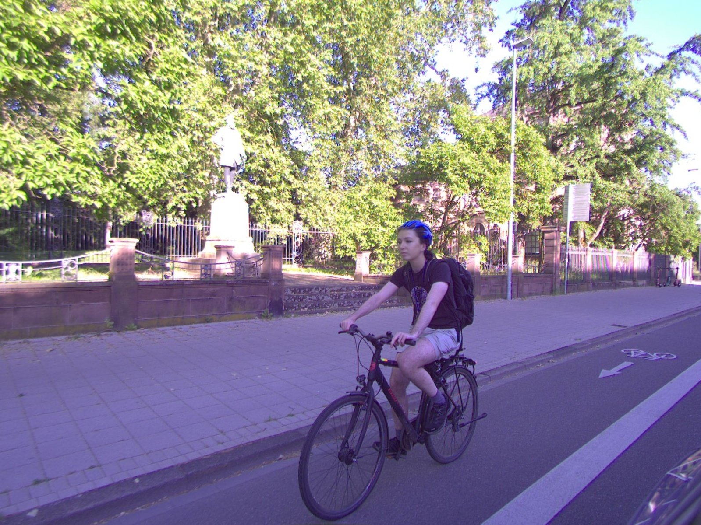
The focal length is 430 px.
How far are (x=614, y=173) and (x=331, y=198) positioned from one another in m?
17.2

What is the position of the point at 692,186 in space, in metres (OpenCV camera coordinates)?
(22.29, -4.81, 29.43)

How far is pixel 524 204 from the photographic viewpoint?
1639 centimetres

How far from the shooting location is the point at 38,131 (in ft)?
18.8

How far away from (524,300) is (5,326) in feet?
45.0

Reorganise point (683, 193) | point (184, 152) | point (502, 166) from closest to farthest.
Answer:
1. point (184, 152)
2. point (502, 166)
3. point (683, 193)

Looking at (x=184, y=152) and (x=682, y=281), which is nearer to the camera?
(x=184, y=152)

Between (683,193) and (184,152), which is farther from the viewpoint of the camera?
(683,193)

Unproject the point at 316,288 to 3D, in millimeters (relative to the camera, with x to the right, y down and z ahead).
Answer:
(-902, 651, 11232)

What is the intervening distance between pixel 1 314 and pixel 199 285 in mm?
2939

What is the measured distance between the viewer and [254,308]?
28.7 feet

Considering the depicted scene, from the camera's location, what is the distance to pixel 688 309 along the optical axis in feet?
47.3

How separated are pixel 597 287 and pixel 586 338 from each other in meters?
15.2

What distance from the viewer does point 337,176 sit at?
121 feet

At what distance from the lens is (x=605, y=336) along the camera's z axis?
8.88 metres

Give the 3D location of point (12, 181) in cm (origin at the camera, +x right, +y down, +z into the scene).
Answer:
(-450, -104, 558)

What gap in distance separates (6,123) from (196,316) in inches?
157

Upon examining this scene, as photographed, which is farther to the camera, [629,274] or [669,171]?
[669,171]

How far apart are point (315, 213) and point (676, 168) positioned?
883 inches

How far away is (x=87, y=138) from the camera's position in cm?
607

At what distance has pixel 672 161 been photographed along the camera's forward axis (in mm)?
27161

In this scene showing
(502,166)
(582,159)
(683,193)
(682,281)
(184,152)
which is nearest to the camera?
(184,152)

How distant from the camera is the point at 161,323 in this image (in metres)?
7.48
